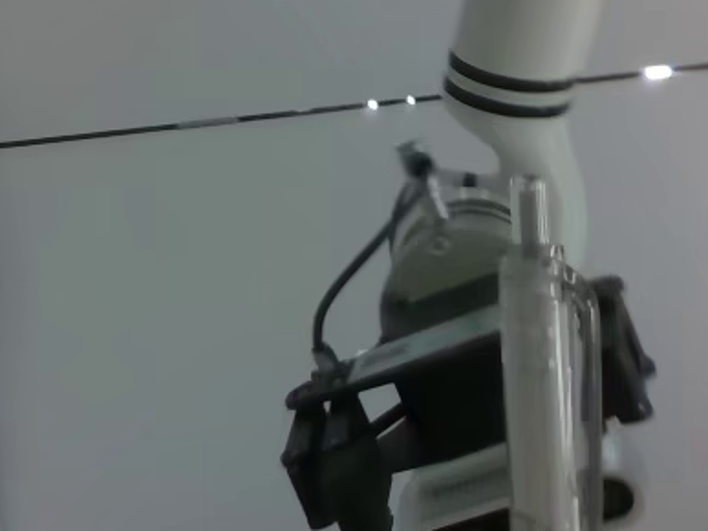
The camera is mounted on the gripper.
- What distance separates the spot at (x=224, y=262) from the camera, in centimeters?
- 83.8 centimeters
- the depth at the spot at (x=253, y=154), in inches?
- 32.5 inches
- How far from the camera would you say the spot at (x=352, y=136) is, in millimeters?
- 835 millimeters
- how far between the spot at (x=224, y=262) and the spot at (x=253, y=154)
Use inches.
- 3.3 inches
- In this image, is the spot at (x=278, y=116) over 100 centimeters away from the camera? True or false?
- false
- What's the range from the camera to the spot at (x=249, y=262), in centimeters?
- 84.1 centimeters
